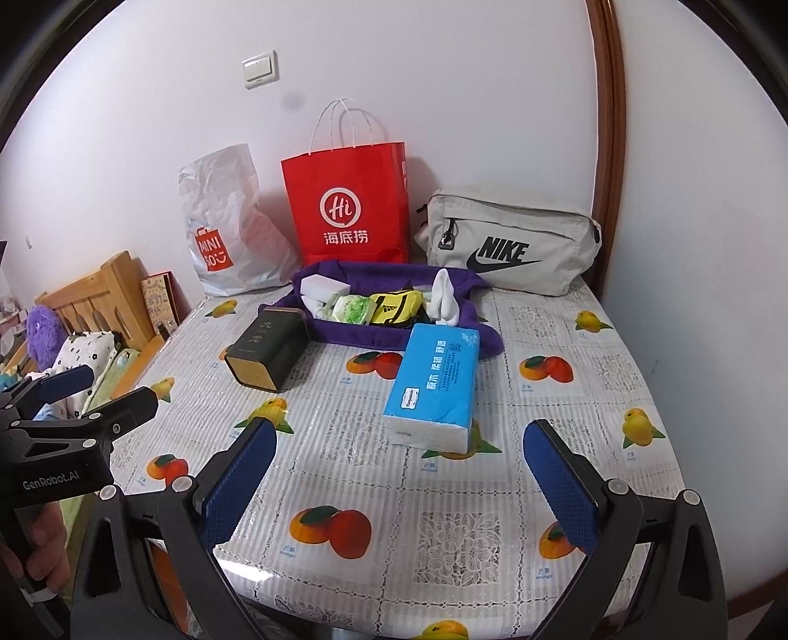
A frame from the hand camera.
Compute the position of the blue tissue pack relative to the camera in centimetres. Axis convention: x right, y down, z forward.
Answer: (2.8, 7.7, 29.5)
